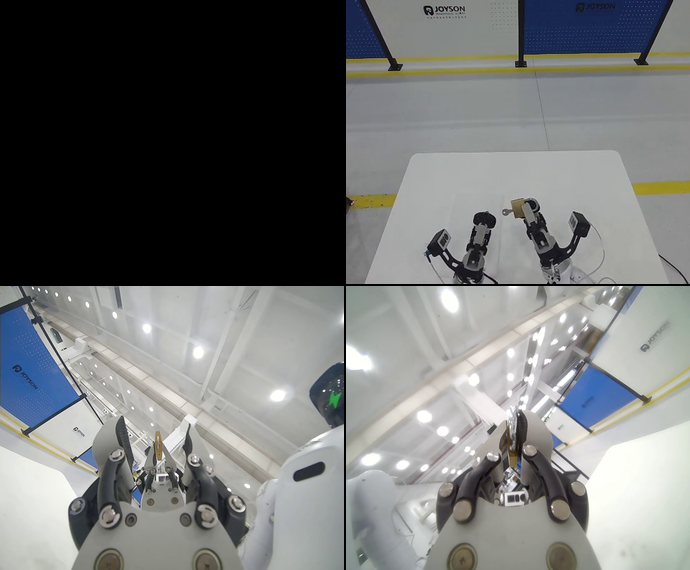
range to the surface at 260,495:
0.43 m
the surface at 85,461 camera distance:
3.54 m
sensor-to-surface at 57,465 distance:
2.18 m
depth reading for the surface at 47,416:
2.06 m
